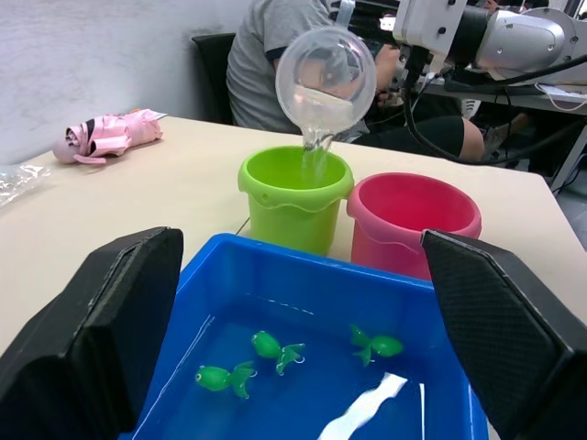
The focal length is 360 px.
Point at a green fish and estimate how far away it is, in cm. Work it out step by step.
Pixel: (266, 344)
Opposite edges: (262, 331), (293, 360)
Apparent span = √((293 - 262)² + (360 - 331)²) = 42 px
Real span ≈ 3.3 cm
Distance = focal length × real span / apparent span = 360 × 3.3 / 42 = 28.3 cm
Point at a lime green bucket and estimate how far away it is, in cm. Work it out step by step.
Pixel: (292, 208)
Opposite edges: (238, 183), (339, 207)
Apparent span = √((339 - 238)² + (207 - 183)²) = 104 px
Real span ≈ 10.8 cm
Distance = focal length × real span / apparent span = 360 × 10.8 / 104 = 37.4 cm
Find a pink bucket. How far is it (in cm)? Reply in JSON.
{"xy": [388, 194], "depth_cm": 38.9}
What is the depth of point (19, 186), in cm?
51.2
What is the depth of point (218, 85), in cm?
98.1
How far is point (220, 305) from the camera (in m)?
0.306
